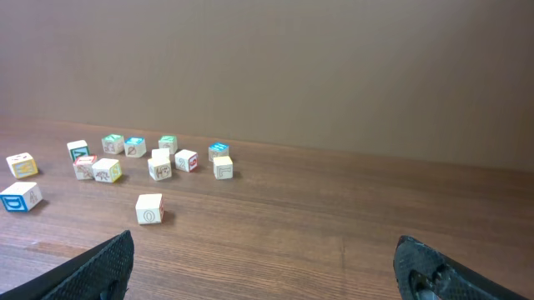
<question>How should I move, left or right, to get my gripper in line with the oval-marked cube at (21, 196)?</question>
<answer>left</answer>
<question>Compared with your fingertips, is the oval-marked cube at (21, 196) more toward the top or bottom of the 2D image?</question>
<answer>top</answer>
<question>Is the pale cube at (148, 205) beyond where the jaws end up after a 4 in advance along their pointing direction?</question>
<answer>yep</answer>
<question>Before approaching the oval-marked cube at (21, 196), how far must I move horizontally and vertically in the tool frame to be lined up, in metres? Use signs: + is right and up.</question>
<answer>[-0.337, -0.142]</answer>
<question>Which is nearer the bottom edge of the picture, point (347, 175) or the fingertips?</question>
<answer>the fingertips</answer>
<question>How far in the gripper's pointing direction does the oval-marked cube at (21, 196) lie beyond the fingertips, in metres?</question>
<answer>0.235</answer>
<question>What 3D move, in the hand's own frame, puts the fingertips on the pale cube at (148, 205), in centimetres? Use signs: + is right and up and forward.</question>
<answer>[-15.6, -14.7, 22.4]</answer>
